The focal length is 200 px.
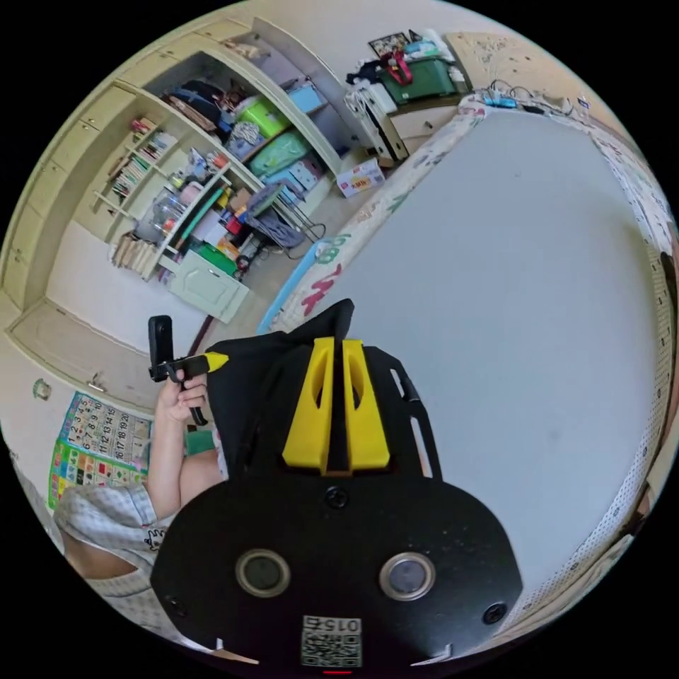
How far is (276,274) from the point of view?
2733mm

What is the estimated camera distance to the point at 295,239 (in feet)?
8.725

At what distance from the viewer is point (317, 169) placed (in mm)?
2762

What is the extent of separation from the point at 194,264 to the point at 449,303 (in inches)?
131.01

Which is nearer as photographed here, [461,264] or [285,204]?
[461,264]

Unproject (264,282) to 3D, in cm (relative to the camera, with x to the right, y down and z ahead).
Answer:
(-119.2, -97.2, 287.2)

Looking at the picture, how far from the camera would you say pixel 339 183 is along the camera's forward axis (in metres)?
2.354

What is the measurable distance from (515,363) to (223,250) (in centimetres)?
386.7

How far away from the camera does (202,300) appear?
2.680m

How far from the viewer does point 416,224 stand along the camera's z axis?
45.1 centimetres

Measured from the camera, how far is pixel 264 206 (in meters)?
1.908

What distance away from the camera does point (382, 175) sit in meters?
2.085

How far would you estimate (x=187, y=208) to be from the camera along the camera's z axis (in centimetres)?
193.1

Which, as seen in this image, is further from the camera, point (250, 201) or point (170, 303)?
point (170, 303)

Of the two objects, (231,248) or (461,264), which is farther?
(231,248)

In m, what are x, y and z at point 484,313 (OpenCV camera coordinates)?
(0.240, -0.053, 0.284)

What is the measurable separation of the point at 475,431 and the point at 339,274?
0.498m

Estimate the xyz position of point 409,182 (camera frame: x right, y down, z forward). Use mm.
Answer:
(246, -593, 558)

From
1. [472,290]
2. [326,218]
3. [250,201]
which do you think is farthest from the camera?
[326,218]

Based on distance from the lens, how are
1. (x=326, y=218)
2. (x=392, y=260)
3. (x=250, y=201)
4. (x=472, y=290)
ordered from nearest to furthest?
(x=472, y=290) < (x=392, y=260) < (x=250, y=201) < (x=326, y=218)

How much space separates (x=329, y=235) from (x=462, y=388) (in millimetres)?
2458

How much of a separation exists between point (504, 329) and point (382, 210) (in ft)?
1.767

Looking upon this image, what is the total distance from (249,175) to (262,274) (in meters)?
1.631
